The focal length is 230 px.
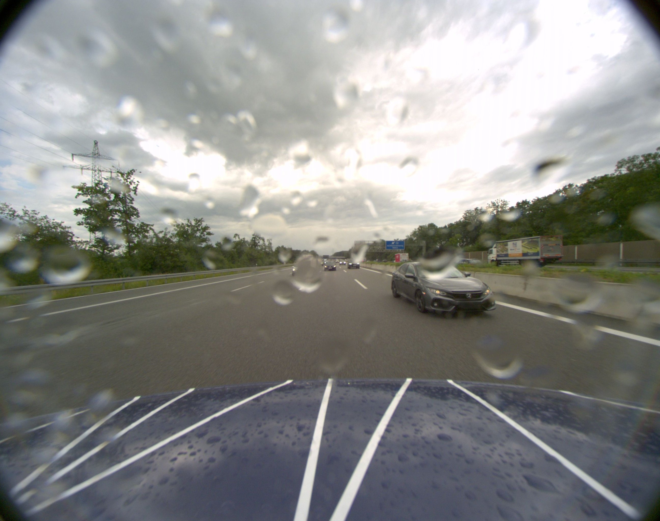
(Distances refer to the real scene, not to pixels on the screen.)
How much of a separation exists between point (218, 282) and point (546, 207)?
73.1 metres

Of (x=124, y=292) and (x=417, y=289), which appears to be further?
(x=124, y=292)

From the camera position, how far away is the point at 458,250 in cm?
7594

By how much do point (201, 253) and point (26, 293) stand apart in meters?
25.7

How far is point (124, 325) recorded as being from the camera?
654cm

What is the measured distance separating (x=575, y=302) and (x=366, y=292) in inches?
289

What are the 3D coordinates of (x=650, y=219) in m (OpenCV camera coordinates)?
(37.92, -5.18, 27.56)

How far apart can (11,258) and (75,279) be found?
526 inches

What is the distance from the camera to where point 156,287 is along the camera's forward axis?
17.1 meters

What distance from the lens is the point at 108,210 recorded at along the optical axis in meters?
27.5

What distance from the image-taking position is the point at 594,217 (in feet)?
111

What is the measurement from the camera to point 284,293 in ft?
38.8

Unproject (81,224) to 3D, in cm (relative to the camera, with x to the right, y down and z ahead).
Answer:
(-2337, -362, 2166)

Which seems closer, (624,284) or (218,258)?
(624,284)

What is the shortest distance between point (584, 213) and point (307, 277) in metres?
42.4

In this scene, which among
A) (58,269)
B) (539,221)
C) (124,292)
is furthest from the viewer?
(539,221)

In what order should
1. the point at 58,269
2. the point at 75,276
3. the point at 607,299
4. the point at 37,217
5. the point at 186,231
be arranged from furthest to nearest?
the point at 186,231 > the point at 37,217 > the point at 75,276 > the point at 58,269 > the point at 607,299

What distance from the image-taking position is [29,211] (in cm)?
2459

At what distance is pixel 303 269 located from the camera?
2425cm

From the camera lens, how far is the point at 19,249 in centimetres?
2571

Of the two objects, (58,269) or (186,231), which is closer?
(58,269)

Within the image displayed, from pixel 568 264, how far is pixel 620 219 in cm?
895

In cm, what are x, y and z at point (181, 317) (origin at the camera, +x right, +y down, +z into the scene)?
(-469, 171, 725)
